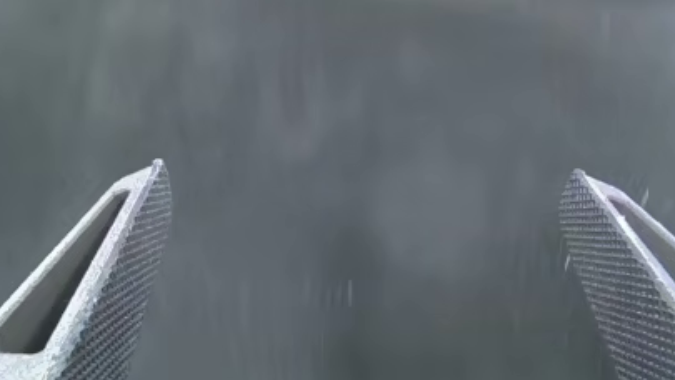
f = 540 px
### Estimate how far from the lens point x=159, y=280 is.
around 21.5cm

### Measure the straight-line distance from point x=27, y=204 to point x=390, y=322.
around 16.0cm

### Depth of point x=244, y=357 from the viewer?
around 20.5cm

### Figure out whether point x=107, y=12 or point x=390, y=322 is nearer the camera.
point x=390, y=322

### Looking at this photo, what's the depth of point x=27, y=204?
around 22.4cm

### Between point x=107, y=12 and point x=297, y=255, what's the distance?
around 17.0cm

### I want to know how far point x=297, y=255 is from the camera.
around 23.0cm

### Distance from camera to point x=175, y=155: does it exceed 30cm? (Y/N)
N

